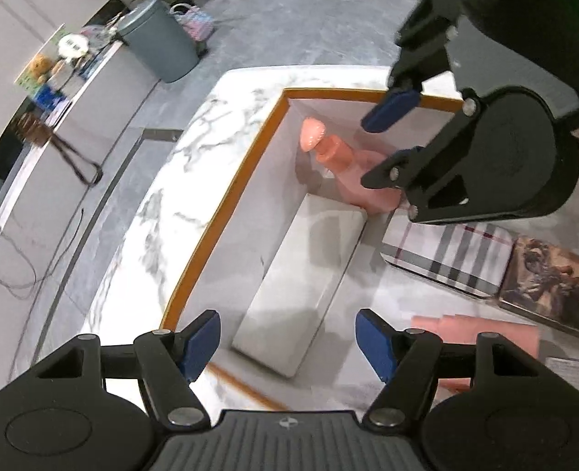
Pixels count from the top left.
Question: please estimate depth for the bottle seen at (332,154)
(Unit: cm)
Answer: About 23.0 cm.

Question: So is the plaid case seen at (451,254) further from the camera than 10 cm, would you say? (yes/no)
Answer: Yes.

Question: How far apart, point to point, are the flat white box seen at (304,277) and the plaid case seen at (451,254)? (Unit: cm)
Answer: About 11.6 cm.

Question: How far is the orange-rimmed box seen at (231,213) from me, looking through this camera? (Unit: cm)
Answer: About 24.1 cm.

